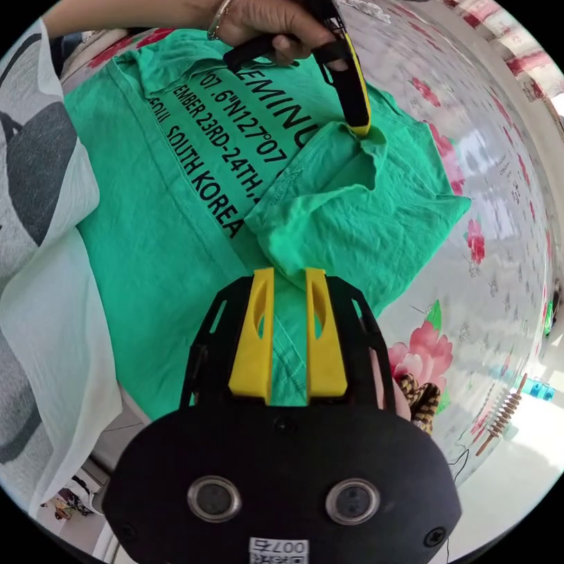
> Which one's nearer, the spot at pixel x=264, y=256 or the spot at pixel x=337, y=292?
The spot at pixel x=337, y=292 is closer to the camera.
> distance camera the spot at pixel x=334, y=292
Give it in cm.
That's 9.7cm.
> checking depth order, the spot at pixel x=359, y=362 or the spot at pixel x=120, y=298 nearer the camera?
It looks like the spot at pixel x=359, y=362 is nearer.
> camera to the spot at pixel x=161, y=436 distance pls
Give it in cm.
Roughly 4.0cm from the viewpoint.
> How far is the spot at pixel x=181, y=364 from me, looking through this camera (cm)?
Depth: 17.3cm.
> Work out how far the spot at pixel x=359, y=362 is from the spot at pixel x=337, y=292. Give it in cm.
Close to 4.0cm.
